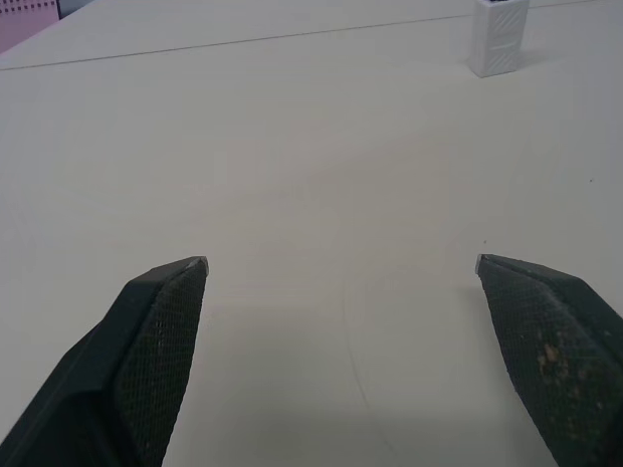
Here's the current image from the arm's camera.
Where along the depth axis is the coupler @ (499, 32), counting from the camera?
Approximately 198 mm.

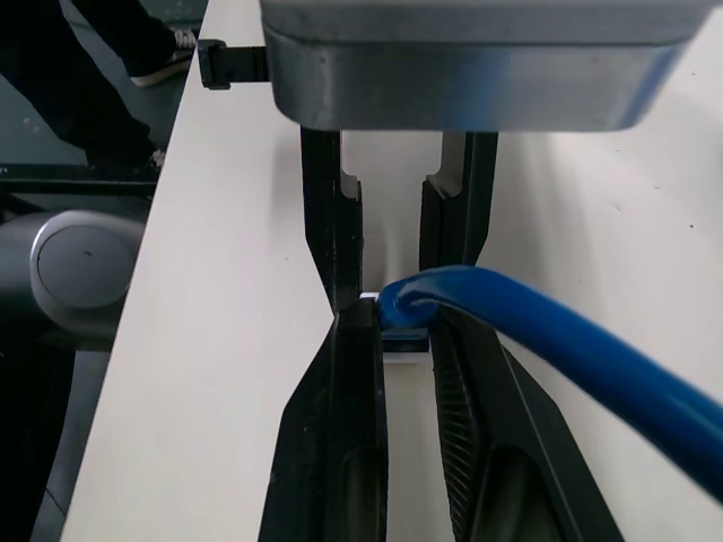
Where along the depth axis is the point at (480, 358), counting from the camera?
Approximately 70 mm.

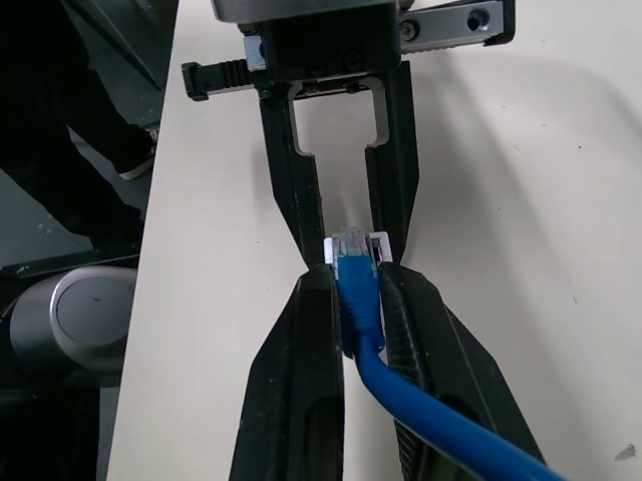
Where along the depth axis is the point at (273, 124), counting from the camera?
Approximately 125 mm.

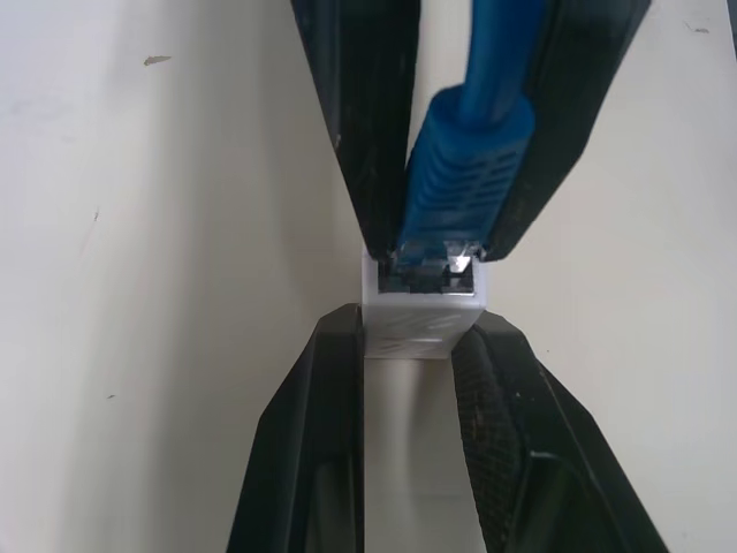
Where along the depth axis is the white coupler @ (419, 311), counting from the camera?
Approximately 77 mm.

